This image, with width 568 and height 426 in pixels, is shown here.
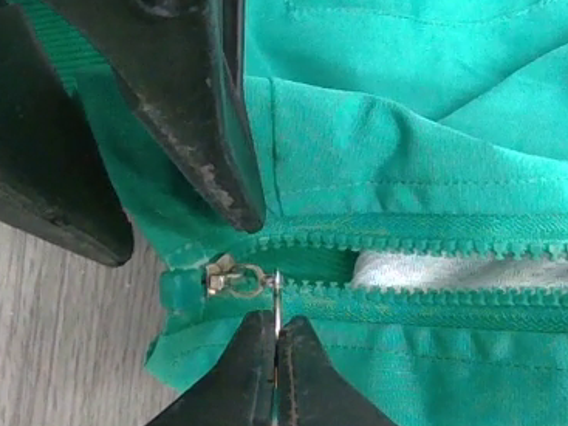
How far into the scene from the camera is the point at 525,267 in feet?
0.453

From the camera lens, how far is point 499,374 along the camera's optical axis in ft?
0.417

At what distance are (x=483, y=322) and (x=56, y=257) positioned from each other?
118 millimetres

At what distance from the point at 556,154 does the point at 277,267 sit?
0.253 feet

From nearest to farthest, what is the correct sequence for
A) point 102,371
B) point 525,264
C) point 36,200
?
point 36,200 → point 525,264 → point 102,371

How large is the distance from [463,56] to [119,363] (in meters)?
0.138

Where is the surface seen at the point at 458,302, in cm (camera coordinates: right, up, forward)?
(3.5, -1.8, 13.4)

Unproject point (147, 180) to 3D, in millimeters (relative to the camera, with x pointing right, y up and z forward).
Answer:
(-28, 7, 139)

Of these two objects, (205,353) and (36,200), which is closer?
(36,200)

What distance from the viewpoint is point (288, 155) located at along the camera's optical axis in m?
0.144

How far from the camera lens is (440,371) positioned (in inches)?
5.28

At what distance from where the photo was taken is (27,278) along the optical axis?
18.4cm

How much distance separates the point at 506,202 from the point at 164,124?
0.236ft

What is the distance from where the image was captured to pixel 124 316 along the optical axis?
0.642 ft

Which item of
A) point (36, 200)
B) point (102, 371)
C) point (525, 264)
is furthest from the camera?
point (102, 371)

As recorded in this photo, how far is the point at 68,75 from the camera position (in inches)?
5.56

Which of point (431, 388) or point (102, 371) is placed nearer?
point (431, 388)

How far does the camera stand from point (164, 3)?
0.263ft

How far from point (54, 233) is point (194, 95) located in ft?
0.156

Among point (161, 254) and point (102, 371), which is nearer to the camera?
point (161, 254)

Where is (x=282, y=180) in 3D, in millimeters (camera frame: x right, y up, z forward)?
(0, 7, 145)

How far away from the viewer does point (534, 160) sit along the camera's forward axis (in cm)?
13.7
